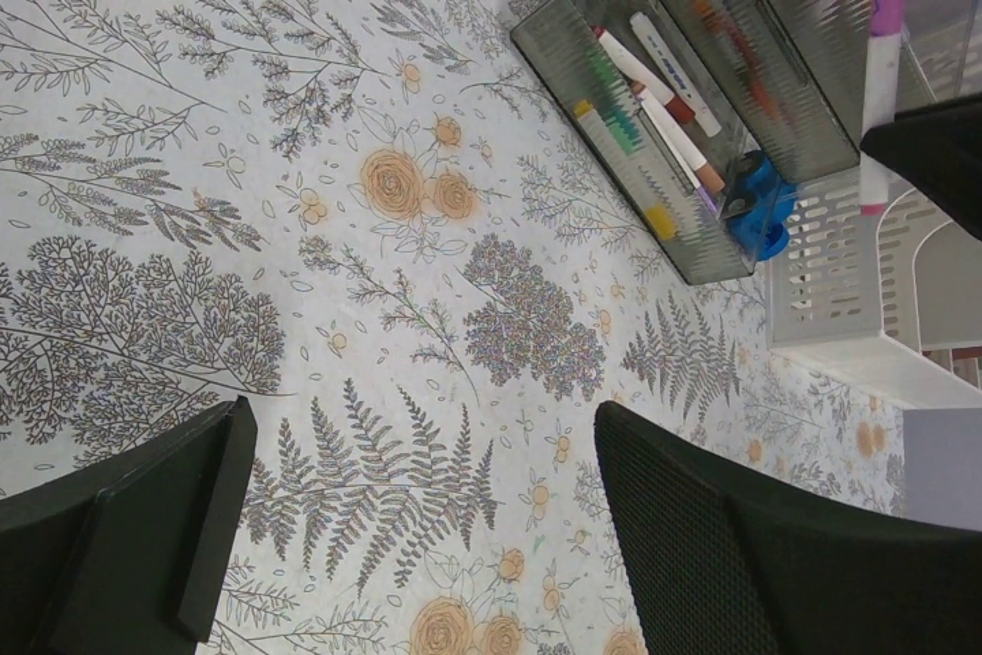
Looking at this frame, how far are the fingertips from the white pen @ <649, 37>, in centimeters? Round it. Number only.
=> 40
